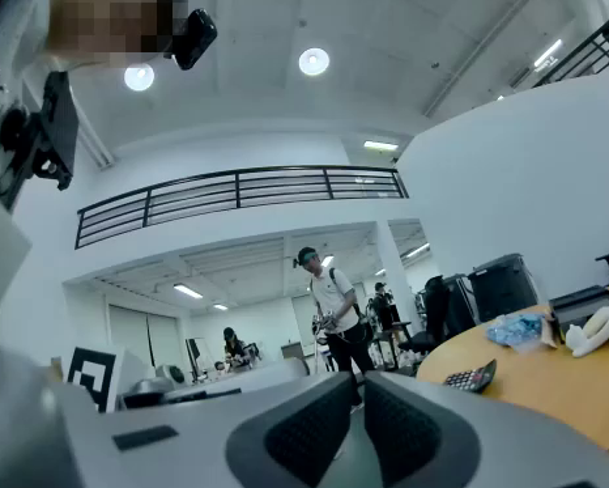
the surface at (374, 143) depth from viewpoint: 4.32m
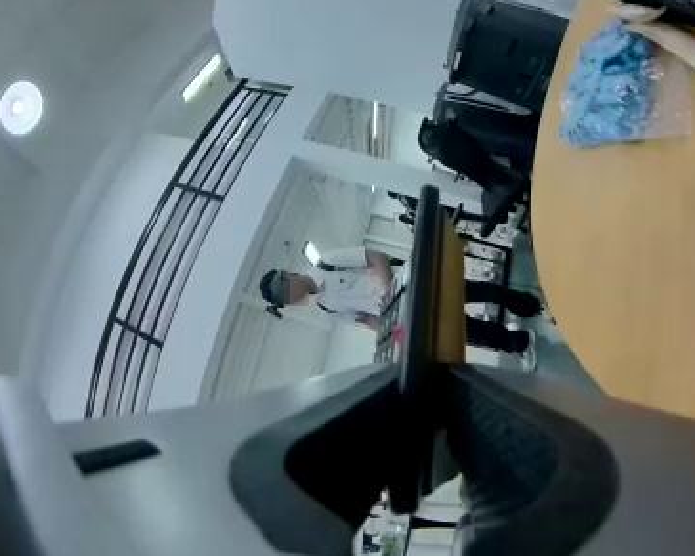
the surface at (533, 65) depth from viewpoint: 1.15m
